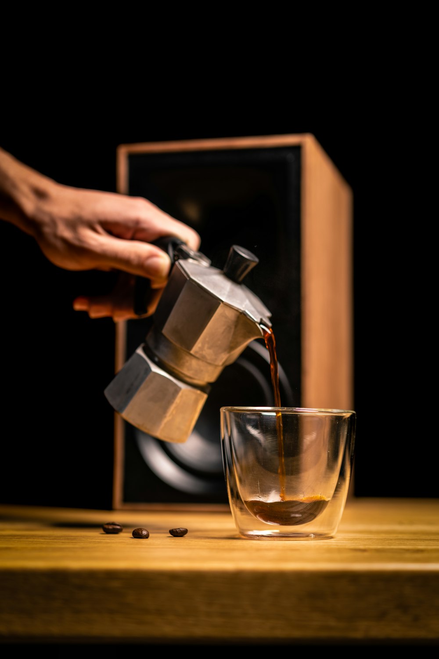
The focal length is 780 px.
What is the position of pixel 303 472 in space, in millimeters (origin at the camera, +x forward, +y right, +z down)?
(627, 67, 114)

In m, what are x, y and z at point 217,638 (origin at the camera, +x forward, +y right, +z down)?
(0.44, 0.00, 0.17)

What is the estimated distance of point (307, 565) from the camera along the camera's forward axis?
1.49 feet

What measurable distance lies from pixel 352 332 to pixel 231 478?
0.79 meters

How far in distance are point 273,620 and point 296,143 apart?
2.29 ft

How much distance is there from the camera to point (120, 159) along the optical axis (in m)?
1.07

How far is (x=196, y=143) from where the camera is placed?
1.05 meters

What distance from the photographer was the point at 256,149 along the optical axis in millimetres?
1021

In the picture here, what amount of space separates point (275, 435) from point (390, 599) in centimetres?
20

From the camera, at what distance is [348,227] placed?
1383 millimetres

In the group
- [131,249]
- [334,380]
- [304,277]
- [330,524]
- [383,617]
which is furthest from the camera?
[334,380]

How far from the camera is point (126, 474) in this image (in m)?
1.03

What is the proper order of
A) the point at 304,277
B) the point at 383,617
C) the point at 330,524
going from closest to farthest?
1. the point at 383,617
2. the point at 330,524
3. the point at 304,277

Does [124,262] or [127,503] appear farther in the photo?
[127,503]

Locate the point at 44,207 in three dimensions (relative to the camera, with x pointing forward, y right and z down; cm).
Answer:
(90, -20, -14)

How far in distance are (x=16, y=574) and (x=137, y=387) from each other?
10.9 inches

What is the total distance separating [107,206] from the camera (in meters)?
0.88

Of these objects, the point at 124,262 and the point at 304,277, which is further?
the point at 304,277

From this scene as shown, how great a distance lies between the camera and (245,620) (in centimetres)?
44

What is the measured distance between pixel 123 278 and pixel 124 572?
1.79 ft

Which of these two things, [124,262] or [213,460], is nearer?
[124,262]

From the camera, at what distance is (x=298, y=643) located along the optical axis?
0.44 meters

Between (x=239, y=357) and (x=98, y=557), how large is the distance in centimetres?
51
